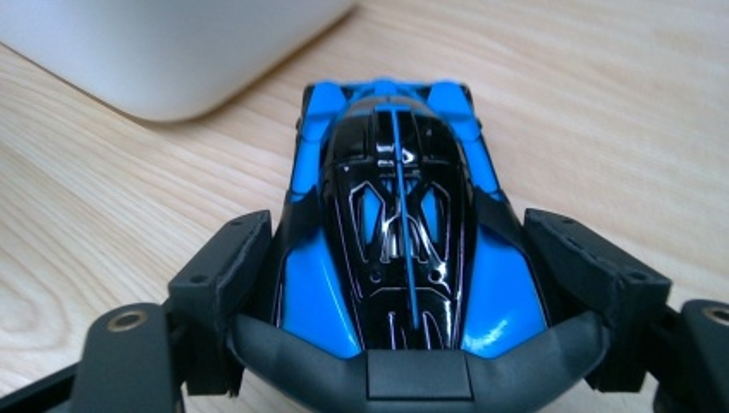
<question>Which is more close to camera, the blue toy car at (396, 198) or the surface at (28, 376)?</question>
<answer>Should be the blue toy car at (396, 198).</answer>
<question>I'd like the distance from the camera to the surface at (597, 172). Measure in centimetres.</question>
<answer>Somewhere near 16 cm.</answer>
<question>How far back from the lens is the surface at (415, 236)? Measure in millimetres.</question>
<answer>That's 76 mm.</answer>
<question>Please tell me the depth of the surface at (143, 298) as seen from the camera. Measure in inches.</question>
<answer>I'd estimate 5 in.</answer>
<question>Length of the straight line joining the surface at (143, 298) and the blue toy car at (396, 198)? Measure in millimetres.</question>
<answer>Straight line: 102 mm.</answer>
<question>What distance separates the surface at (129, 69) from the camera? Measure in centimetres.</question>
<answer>I'd estimate 15 cm.</answer>
